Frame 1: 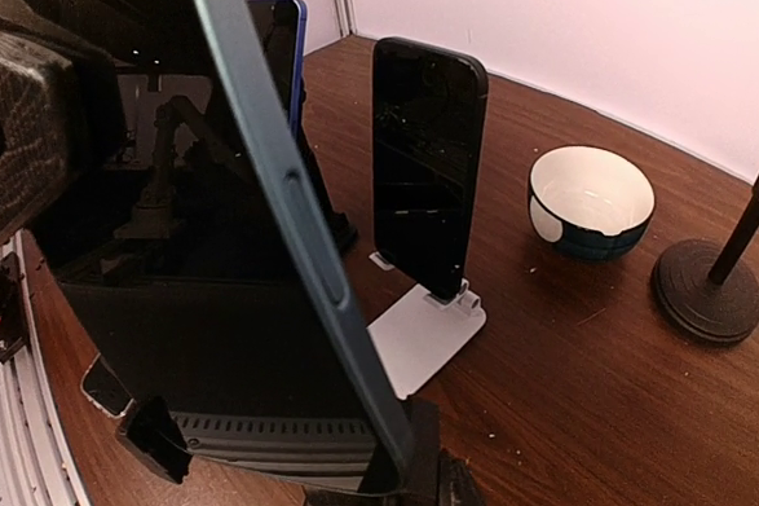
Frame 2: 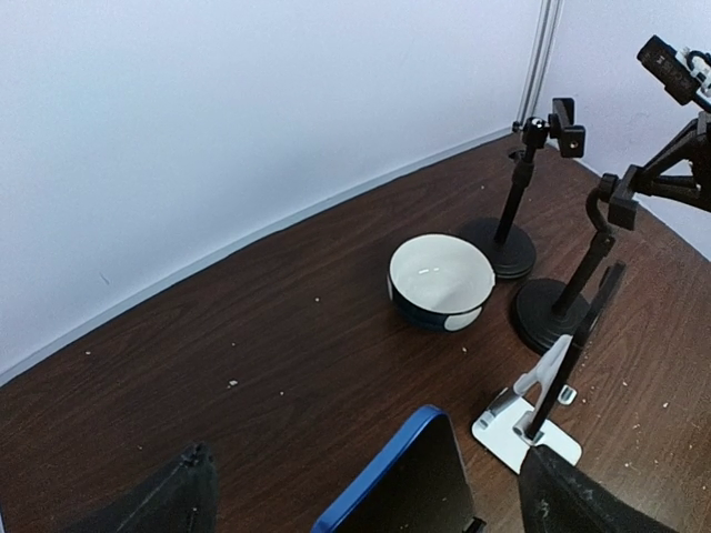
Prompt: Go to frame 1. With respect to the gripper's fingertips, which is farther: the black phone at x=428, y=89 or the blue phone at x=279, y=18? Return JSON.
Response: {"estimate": "blue phone"}

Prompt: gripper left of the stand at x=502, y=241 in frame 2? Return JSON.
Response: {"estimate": true}

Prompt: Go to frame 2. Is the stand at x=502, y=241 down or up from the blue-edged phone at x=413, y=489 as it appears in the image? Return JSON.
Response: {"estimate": "up"}

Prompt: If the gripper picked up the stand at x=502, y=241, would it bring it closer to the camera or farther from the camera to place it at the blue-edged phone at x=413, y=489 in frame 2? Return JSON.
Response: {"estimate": "closer"}

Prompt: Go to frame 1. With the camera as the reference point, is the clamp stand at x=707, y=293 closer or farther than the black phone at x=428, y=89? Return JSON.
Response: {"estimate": "farther"}

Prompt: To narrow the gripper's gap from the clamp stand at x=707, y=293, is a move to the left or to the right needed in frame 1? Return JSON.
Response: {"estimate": "right"}

